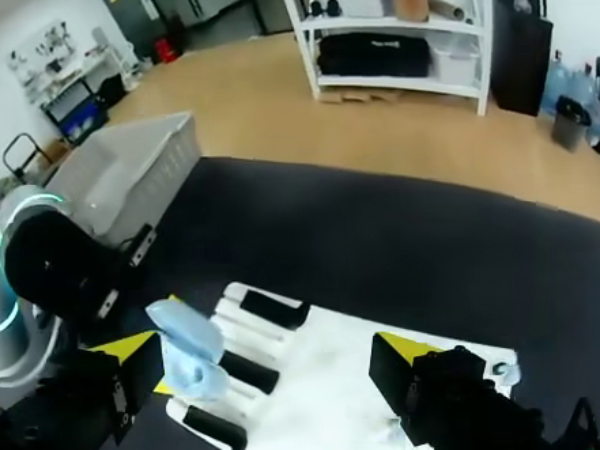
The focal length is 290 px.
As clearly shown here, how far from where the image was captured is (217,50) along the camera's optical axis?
10.673 ft

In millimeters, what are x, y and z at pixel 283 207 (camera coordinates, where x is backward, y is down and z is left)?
(-348, -21, 20)

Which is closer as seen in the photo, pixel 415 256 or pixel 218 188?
pixel 415 256

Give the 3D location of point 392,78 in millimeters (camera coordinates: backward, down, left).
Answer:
(-1587, -927, -596)

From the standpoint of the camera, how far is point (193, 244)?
34.6cm

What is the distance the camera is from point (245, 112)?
1985mm

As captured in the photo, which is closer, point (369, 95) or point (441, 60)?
point (441, 60)

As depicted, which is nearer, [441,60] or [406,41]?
[441,60]

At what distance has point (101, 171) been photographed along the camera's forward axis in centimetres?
53.4

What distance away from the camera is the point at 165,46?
10.958 ft

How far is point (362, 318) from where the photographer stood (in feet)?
0.817

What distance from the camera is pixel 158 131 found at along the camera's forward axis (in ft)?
1.457

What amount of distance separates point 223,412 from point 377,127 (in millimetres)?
1623

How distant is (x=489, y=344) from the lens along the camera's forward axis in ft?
0.666

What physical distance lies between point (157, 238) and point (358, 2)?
1.583 meters

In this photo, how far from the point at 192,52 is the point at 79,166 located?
406.4 centimetres

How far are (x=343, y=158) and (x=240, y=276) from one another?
4.161ft
